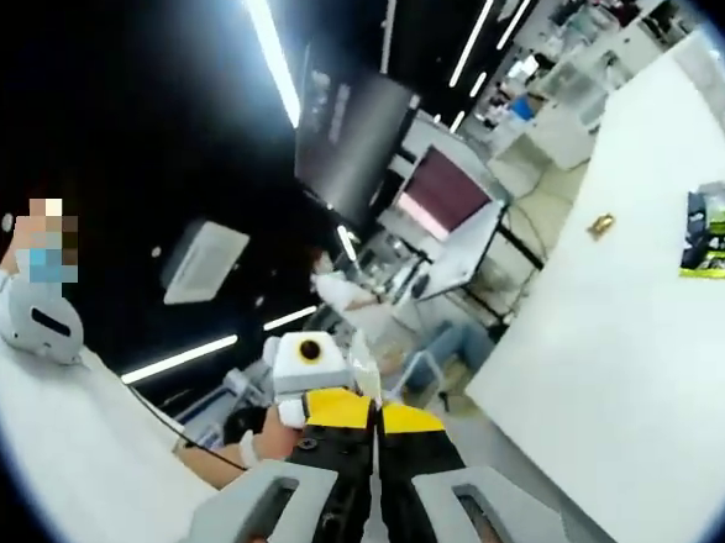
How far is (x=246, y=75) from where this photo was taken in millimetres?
1549

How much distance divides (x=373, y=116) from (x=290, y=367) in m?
0.575

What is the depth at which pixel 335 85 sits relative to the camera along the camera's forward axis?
539 millimetres

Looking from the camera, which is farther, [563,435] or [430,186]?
[430,186]

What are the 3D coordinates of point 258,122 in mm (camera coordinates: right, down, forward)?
(-1023, -1444, 2100)

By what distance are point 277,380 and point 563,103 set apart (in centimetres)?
221.6

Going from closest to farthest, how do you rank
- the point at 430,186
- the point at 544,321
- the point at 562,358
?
the point at 562,358 < the point at 544,321 < the point at 430,186

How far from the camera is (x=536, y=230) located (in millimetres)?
2189

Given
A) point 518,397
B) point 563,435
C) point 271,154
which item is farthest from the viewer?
point 271,154

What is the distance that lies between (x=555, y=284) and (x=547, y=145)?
266.7 centimetres

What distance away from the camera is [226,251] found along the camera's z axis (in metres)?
2.418

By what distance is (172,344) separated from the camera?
9.756 ft

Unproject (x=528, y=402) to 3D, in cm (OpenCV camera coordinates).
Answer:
(22.1, 17.7, 26.8)

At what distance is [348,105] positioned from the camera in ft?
1.859

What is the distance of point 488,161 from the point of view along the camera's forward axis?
306.0cm

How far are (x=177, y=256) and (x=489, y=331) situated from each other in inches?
101.62

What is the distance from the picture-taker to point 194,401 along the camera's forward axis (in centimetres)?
397.4

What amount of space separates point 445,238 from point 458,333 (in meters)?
0.780

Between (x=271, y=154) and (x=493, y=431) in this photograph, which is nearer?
(x=493, y=431)

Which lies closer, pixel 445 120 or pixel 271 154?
pixel 271 154

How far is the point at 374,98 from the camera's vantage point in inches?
19.99

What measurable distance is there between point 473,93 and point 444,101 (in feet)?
2.214

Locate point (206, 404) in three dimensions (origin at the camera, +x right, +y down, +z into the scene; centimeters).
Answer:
(-318.9, 262.0, 409.4)
